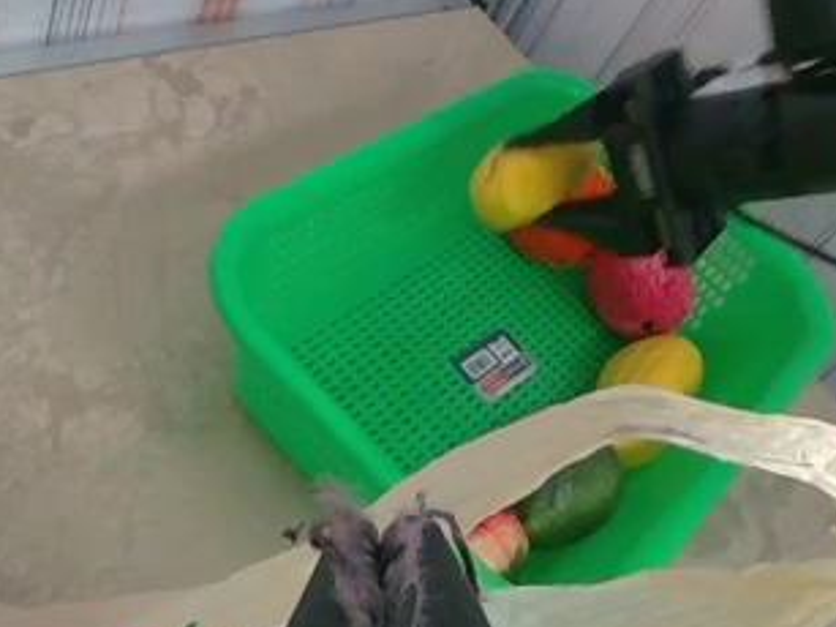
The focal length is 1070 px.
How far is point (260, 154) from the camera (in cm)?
72.0
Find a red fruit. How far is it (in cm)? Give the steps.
Position in the image: (641, 293)
Edges: (589, 294), (693, 294)
Size in pixels = 693 − 589 = 104 px
Actual size ≈ 6.6 cm
Distance = focal length × actual size / size in pixels = 1070 × 6.6 / 104 = 67.9 cm
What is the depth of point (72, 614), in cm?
46.1
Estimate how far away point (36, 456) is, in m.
0.514
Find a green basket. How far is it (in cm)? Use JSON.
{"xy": [358, 276], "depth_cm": 65.0}
